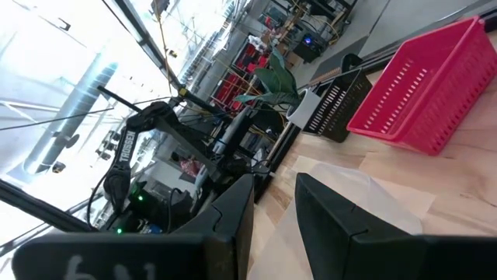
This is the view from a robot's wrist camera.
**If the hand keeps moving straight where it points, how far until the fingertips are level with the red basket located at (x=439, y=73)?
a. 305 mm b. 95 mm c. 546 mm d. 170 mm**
d

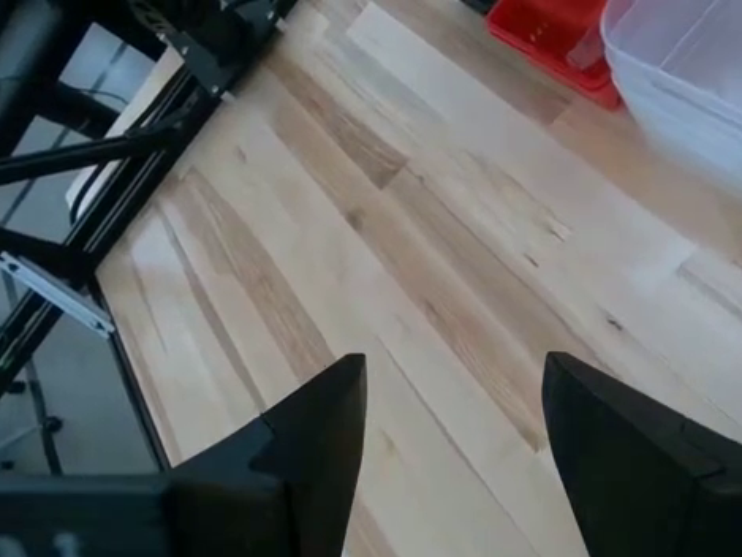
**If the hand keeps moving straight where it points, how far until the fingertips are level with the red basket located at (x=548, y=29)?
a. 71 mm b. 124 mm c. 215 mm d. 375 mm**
d

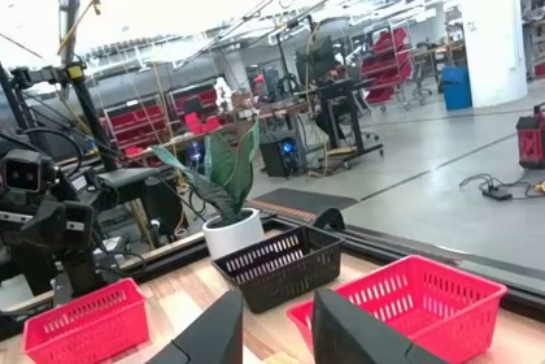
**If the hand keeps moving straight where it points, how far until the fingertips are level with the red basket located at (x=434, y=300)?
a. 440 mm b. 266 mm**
b

